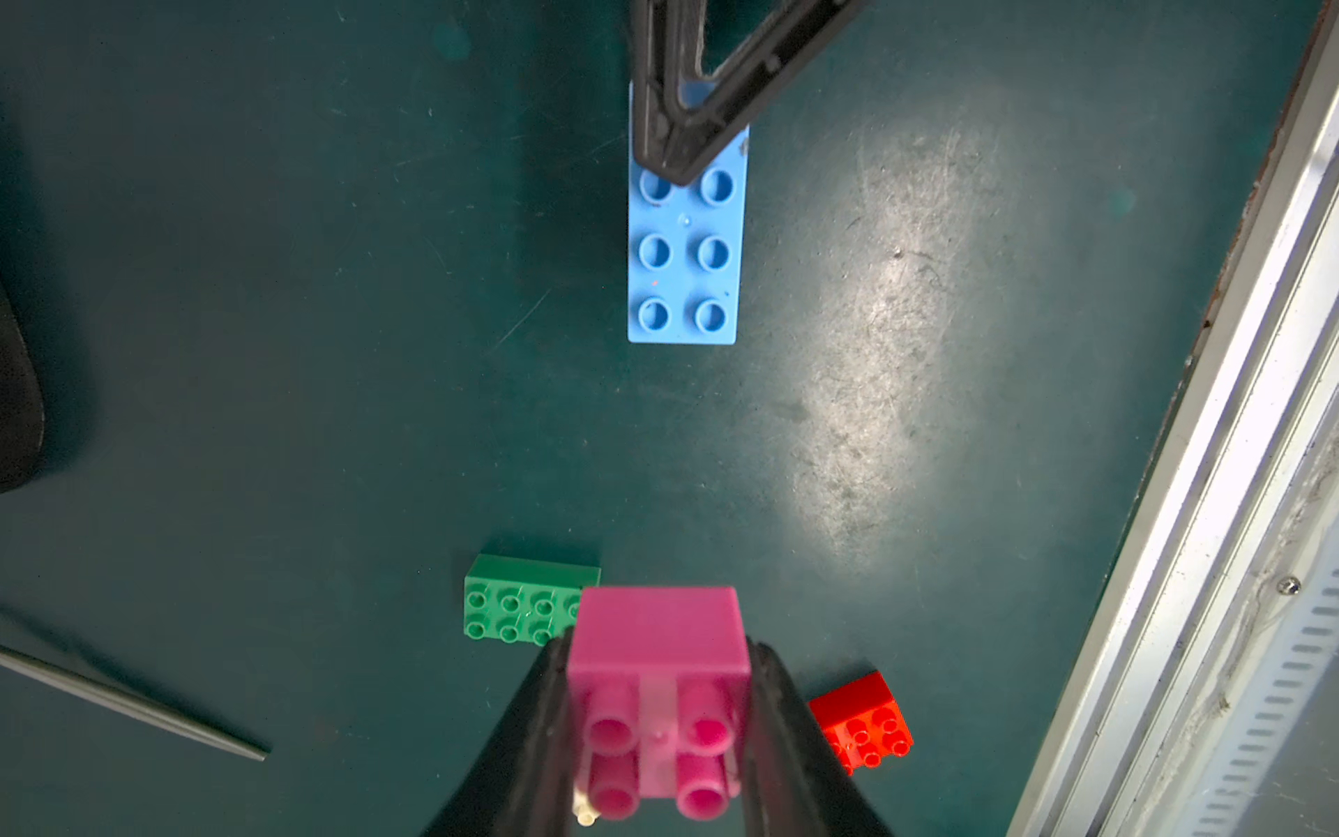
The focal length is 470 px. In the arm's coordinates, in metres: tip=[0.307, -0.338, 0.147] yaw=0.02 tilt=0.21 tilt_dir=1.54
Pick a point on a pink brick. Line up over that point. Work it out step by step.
Pink brick: pixel (657, 630)
Spot straight below the gripper: (665, 672)
Error right in the picture ≈ -0.002 m
Error up in the picture ≈ 0.014 m
Picture right, in the arm's axes = (cos(yaw), sin(yaw)) = (cos(0.02), sin(0.02)) = (1.000, 0.020)
Picture up, in the arm's axes = (-sin(yaw), cos(yaw)) = (-0.020, 1.000)
Move = error right × picture right + error up × picture up = -0.002 × (1.000, 0.020) + 0.014 × (-0.020, 1.000) = (-0.002, 0.014) m
Target = tip + move = (0.307, -0.338) + (-0.002, 0.014) = (0.305, -0.324) m
Length of the move = √((-0.002)² + 0.014²) = 0.014 m
Lined up already (within 0.02 m)? 0.014 < 0.02, so yes
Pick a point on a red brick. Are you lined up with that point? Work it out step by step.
Red brick: pixel (862, 721)
Spot straight below the gripper: (665, 672)
Error right in the picture ≈ 0.107 m
Error up in the picture ≈ -0.143 m
Picture right, in the arm's axes = (cos(yaw), sin(yaw)) = (cos(0.02), sin(0.02)) = (1.000, 0.020)
Picture up, in the arm's axes = (-sin(yaw), cos(yaw)) = (-0.020, 1.000)
Move = error right × picture right + error up × picture up = 0.107 × (1.000, 0.020) + (-0.143) × (-0.020, 1.000) = (0.110, -0.141) m
Target = tip + move = (0.307, -0.338) + (0.110, -0.141) = (0.417, -0.479) m
Length of the move = √(0.110² + (-0.141)²) = 0.179 m
Lined up (within 0.02 m)? 0.179 ≥ 0.02, so no
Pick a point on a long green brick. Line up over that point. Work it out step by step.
Long green brick: pixel (520, 605)
Spot straight below the gripper: (665, 672)
Error right in the picture ≈ -0.068 m
Error up in the picture ≈ -0.070 m (measured parallel to the ground, though from here the point appears above the landing spot)
Picture right, in the arm's axes = (cos(yaw), sin(yaw)) = (cos(0.02), sin(0.02)) = (1.000, 0.020)
Picture up, in the arm's axes = (-sin(yaw), cos(yaw)) = (-0.020, 1.000)
Move = error right × picture right + error up × picture up = -0.068 × (1.000, 0.020) + (-0.070) × (-0.020, 1.000) = (-0.067, -0.071) m
Target = tip + move = (0.307, -0.338) + (-0.067, -0.071) = (0.240, -0.409) m
Length of the move = √((-0.067)² + (-0.071)²) = 0.098 m
Lined up already (within 0.02 m)? 0.098 ≥ 0.02, so no
